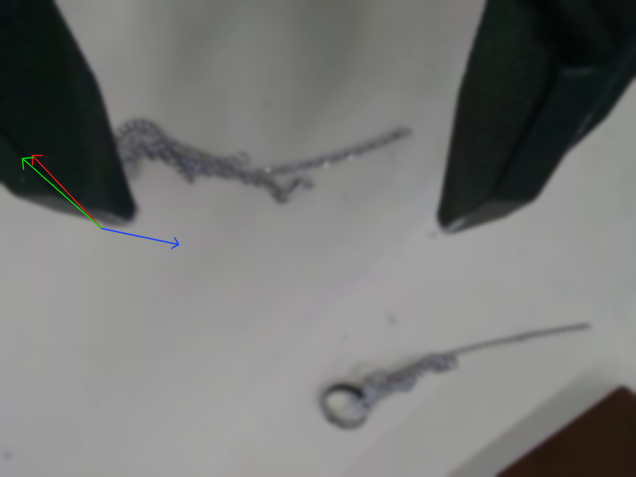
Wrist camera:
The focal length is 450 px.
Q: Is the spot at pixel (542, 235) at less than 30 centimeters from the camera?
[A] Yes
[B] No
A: [A] Yes
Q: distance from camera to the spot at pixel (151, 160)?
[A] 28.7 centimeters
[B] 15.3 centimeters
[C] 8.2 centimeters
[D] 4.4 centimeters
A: [B] 15.3 centimeters
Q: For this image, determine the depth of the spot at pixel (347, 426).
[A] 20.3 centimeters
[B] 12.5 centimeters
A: [A] 20.3 centimeters
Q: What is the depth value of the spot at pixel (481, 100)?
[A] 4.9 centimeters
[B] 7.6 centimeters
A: [B] 7.6 centimeters
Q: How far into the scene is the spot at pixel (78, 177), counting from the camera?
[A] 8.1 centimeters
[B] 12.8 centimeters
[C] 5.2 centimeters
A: [A] 8.1 centimeters
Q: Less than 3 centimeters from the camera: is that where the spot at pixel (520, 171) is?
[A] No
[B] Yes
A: [A] No
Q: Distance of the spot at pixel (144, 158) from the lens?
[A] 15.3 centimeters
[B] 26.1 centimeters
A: [A] 15.3 centimeters
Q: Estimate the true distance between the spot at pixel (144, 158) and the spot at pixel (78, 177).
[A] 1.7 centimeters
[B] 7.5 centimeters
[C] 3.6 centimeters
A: [B] 7.5 centimeters
